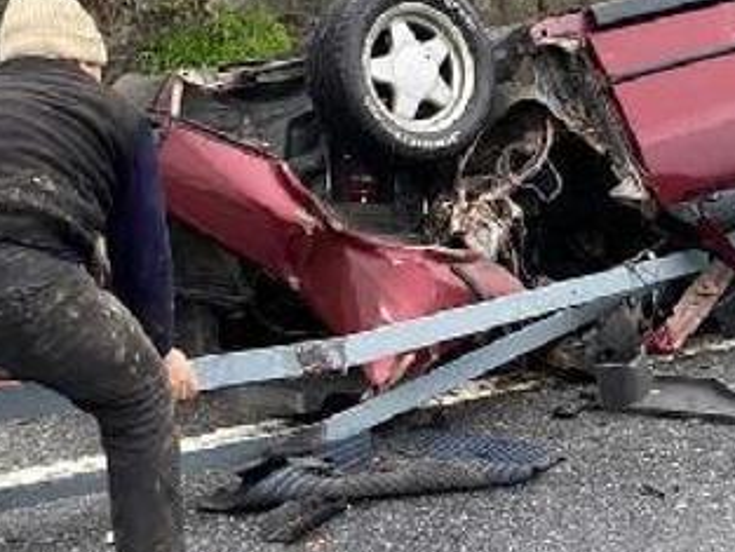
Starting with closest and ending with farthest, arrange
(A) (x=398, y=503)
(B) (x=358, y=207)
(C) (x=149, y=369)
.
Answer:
1. (C) (x=149, y=369)
2. (A) (x=398, y=503)
3. (B) (x=358, y=207)

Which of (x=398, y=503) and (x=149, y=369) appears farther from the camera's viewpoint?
(x=398, y=503)

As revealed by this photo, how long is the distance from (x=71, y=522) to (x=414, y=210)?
159cm

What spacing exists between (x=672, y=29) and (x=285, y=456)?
2.05m

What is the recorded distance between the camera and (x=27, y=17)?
4.08 meters

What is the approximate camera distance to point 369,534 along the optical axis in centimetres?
455

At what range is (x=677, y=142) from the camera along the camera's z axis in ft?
18.4

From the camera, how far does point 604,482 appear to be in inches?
190

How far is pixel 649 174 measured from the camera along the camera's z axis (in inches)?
221

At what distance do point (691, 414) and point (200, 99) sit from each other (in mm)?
1846

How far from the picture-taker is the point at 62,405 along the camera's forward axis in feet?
14.5

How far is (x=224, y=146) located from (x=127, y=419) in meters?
1.46

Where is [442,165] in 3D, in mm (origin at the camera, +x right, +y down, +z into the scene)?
(239, -350, 5585)

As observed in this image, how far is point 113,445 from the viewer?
4.05 m

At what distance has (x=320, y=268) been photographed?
5201mm

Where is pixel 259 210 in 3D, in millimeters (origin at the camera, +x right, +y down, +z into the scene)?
(-314, -191, 5167)

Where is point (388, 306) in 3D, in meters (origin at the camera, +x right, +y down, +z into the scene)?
(0.06, 0.09, 5.19)

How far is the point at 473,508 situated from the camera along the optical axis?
15.4 feet

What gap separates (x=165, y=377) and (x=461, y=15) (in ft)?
6.35

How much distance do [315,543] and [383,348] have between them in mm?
674

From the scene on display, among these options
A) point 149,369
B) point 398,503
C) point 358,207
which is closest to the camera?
point 149,369

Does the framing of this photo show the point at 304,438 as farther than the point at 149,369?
Yes
